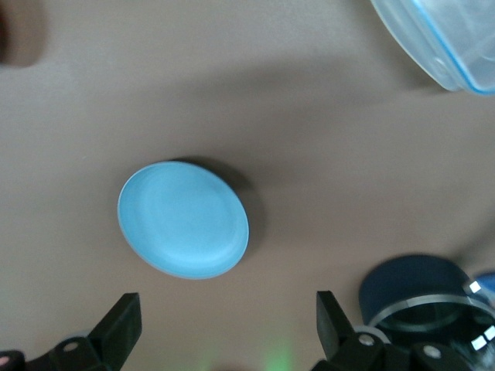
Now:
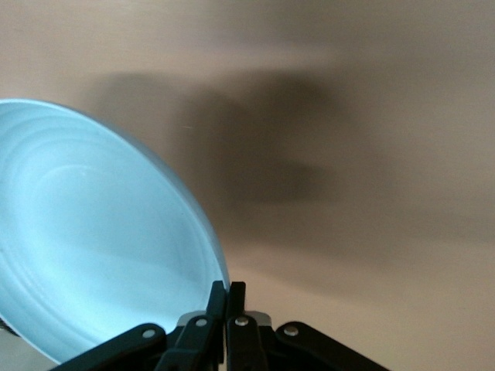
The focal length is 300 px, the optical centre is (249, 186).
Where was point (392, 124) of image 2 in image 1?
[172, 133]
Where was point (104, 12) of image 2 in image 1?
[27, 105]
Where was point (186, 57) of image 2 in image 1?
[75, 120]
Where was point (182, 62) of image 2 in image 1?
[73, 123]
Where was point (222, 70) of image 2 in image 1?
[94, 123]
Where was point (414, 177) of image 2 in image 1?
[190, 155]
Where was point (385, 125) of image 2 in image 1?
[169, 134]
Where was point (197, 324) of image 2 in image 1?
on the gripper
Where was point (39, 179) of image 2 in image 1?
out of view
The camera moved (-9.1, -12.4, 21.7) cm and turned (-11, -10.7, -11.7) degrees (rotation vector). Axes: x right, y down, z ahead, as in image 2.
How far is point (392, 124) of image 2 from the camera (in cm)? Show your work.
Match in image 1: (172, 133)
Lens distortion: small
Corrected for the turn = (172, 133) rotated by (11, 10.7, 11.7) degrees = (245, 64)
Disparity in x = 245 − 392 = -147 px
Pixels from centre = 245 − 249 = -4 px
Depth = (focal length × move right − pixels from centre × move ahead) ÷ disparity = (300 × (-9.1) − (-4) × 21.7) ÷ (-147) = (-2730 − (-86.8)) ÷ (-147) = -2643.2 ÷ (-147) = 18.0 cm
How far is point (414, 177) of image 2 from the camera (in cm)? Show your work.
Match in image 1: (190, 155)
Lens distortion: small
Corrected for the turn = (190, 155) rotated by (11, 10.7, 11.7) degrees = (259, 90)
Disparity in x = 259 − 414 = -155 px
Pixels from centre = 259 − 249 = 10 px
Depth = (focal length × move right − pixels from centre × move ahead) ÷ disparity = (300 × (-9.1) − 10 × 21.7) ÷ (-155) = (-2730 − 217) ÷ (-155) = -2947 ÷ (-155) = 19.0 cm
